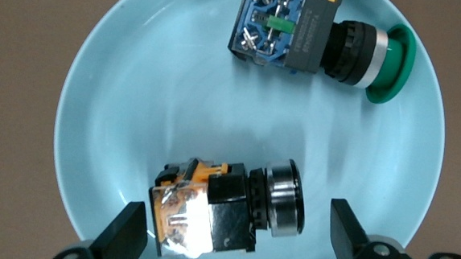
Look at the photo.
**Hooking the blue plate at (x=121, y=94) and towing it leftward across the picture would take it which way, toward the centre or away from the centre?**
Away from the centre.

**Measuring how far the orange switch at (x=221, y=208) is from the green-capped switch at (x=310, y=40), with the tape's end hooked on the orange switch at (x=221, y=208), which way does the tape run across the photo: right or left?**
Right.

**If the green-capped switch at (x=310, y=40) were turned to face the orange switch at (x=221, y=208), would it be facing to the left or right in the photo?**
Left.

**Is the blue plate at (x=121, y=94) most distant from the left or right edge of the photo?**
Right.

